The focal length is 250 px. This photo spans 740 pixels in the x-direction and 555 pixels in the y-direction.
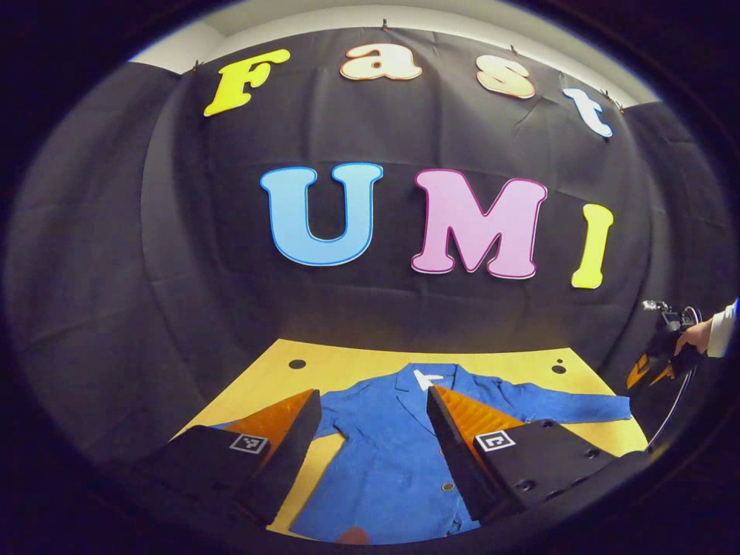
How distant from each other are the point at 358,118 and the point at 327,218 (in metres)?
0.332

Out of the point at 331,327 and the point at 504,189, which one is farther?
the point at 331,327

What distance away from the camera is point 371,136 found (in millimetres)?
546

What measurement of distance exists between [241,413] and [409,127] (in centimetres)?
92.0

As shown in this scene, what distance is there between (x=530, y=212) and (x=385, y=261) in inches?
17.47

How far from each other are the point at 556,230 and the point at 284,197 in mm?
786

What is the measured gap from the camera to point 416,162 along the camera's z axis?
55.9 centimetres

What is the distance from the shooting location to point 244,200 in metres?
0.638

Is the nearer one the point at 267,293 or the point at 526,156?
the point at 526,156

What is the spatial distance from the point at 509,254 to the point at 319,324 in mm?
627

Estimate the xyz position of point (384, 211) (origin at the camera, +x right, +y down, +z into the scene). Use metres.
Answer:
(0.037, -0.193, 0.614)

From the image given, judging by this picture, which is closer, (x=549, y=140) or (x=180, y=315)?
(x=549, y=140)

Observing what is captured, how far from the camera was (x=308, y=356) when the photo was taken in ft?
2.436

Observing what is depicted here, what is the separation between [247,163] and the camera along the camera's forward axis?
591 mm

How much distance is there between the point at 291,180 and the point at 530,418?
0.947 metres

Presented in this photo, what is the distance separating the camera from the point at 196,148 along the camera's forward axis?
56.8 centimetres

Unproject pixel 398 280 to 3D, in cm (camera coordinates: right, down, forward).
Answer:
(7.9, 1.1, 68.4)

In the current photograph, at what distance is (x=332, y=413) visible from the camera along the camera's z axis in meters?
0.475

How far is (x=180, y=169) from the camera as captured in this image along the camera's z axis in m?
0.584

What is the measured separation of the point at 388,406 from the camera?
511mm

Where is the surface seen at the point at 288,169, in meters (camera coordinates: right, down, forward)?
(-0.222, -0.338, 0.590)
